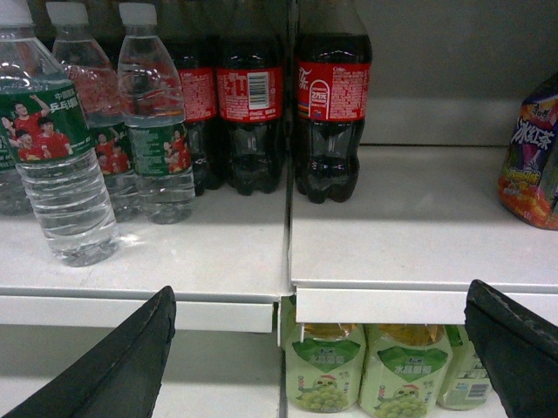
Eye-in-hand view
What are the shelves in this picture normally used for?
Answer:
They are normally used for storing or displaying goods.
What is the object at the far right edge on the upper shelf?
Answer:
It is a colourful packet, mostly purple with some orange and red.
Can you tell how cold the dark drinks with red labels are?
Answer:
No, the photo can't show the temperature of those drinks.
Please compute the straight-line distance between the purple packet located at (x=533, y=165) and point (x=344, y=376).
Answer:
32.3 cm
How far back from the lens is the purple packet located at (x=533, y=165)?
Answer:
37.1 cm
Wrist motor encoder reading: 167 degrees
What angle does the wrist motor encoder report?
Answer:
The wrist motor encoder reports 167 degrees.
